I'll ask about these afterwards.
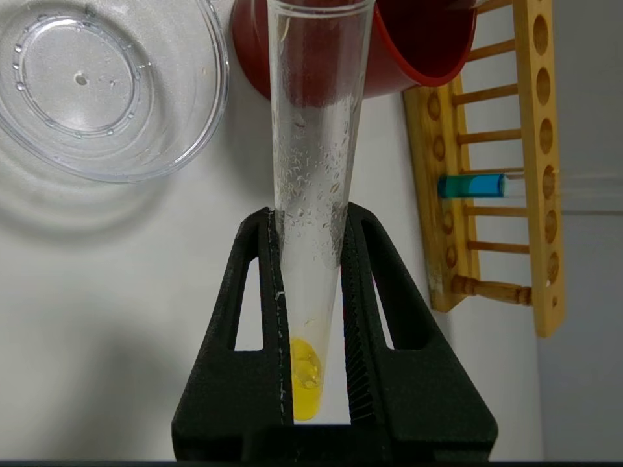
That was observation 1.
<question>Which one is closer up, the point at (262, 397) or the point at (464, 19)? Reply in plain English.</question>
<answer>The point at (262, 397), it seems.</answer>
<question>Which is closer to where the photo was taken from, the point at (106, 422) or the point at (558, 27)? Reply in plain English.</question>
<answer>That's the point at (106, 422).</answer>
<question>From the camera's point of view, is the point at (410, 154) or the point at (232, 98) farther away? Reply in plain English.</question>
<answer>The farther one is the point at (410, 154).</answer>
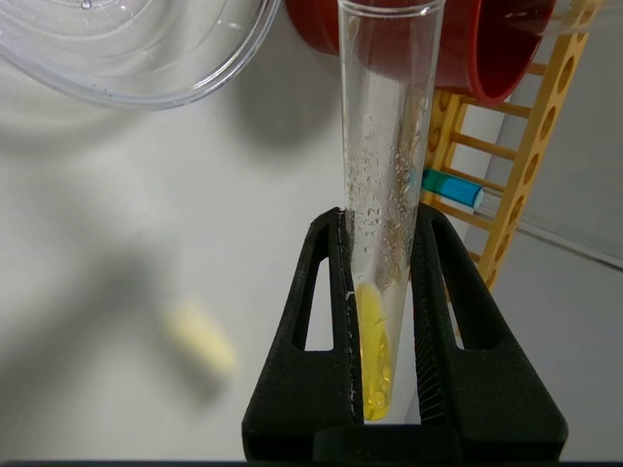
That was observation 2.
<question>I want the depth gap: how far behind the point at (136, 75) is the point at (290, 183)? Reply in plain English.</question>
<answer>8 centimetres behind.</answer>
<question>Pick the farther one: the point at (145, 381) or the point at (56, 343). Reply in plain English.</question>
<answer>It would be the point at (145, 381).</answer>
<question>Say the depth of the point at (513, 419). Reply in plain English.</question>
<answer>Around 7 centimetres.</answer>
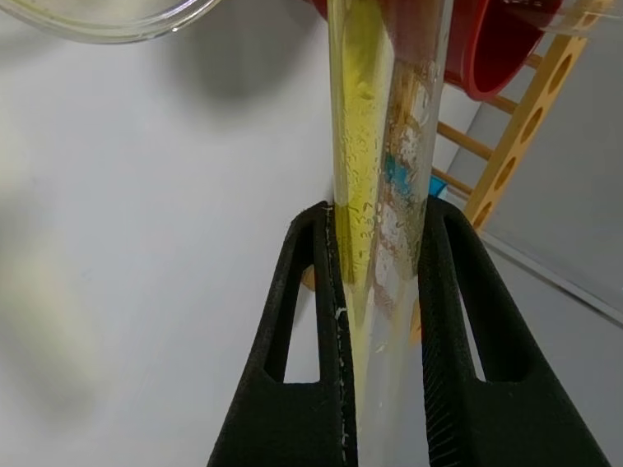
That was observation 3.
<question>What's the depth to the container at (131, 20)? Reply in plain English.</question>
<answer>About 12 centimetres from the camera.</answer>
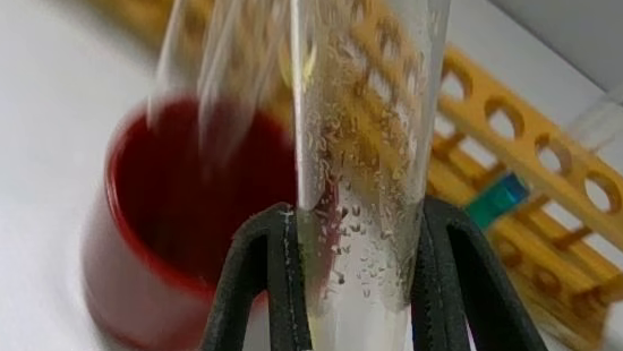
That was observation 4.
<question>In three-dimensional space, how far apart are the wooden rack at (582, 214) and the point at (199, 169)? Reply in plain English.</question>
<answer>approx 18 centimetres</answer>
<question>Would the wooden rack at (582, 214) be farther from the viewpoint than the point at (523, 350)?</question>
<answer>Yes.</answer>
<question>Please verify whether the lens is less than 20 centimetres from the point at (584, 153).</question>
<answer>No.</answer>
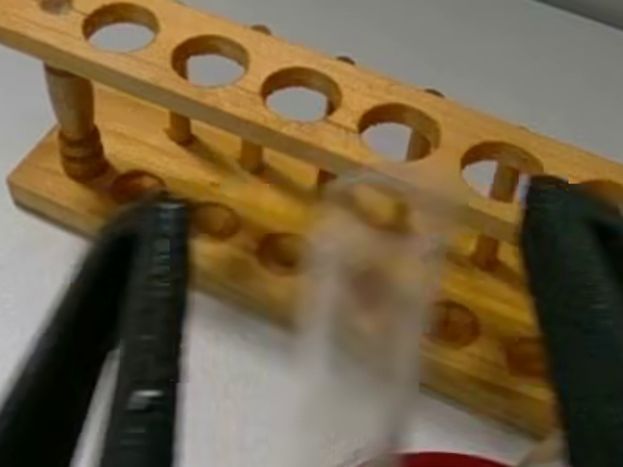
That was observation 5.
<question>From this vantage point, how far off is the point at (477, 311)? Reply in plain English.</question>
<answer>The depth is 33 centimetres.</answer>
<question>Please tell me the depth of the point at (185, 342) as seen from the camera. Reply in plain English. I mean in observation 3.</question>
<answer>Looks like 30 centimetres.</answer>
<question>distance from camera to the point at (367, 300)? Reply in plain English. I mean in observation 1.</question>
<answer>10 centimetres, roughly.</answer>
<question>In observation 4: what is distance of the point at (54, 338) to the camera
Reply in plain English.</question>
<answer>Depth: 29 centimetres.</answer>
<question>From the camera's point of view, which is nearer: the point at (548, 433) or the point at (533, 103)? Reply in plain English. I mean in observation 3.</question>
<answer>The point at (548, 433), it seems.</answer>
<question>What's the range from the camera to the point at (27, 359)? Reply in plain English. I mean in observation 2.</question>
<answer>I'd estimate 16 centimetres.</answer>
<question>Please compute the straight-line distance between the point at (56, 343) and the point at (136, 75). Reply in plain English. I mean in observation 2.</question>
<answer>Roughly 10 centimetres in a straight line.</answer>
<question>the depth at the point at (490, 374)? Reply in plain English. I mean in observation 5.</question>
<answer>Estimated at 31 centimetres.</answer>
